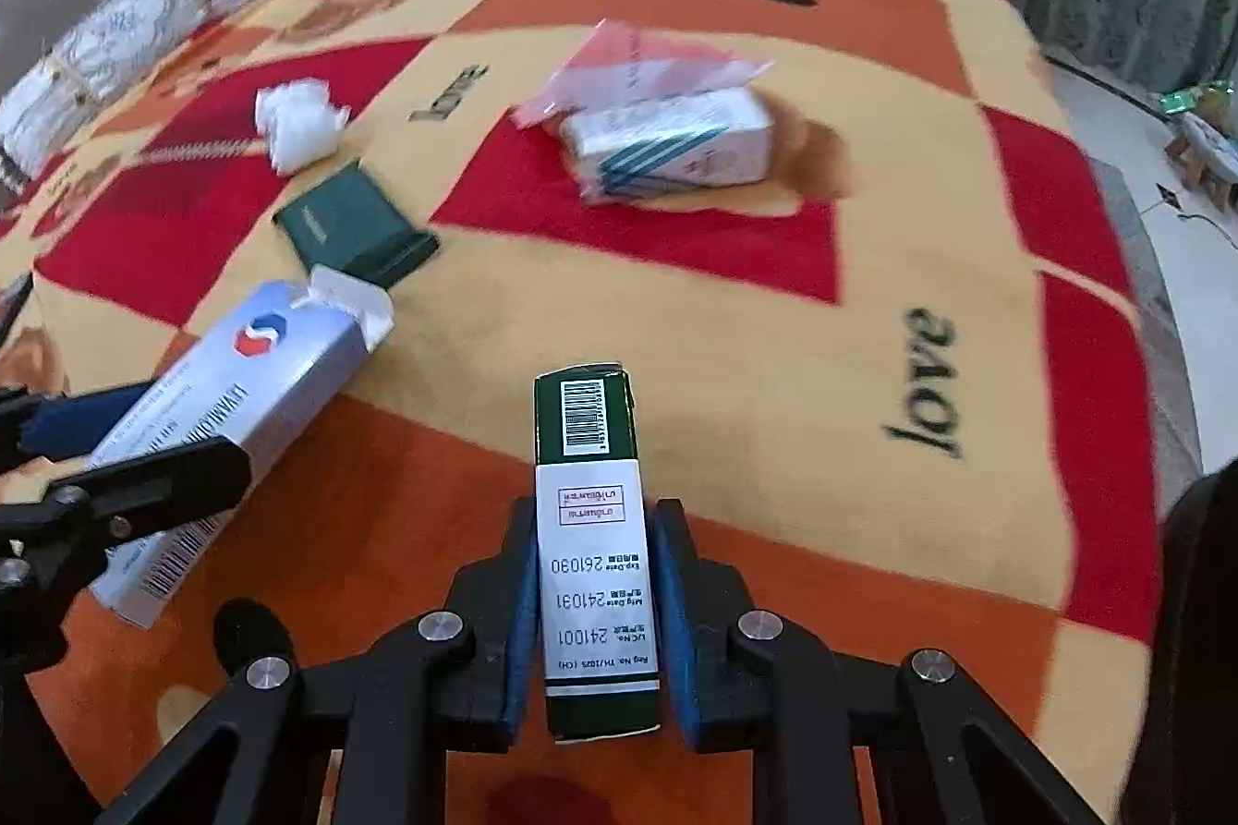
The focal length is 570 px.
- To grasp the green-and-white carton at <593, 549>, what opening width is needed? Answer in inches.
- 0.7 in
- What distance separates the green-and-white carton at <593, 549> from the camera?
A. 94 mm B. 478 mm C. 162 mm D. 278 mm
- A
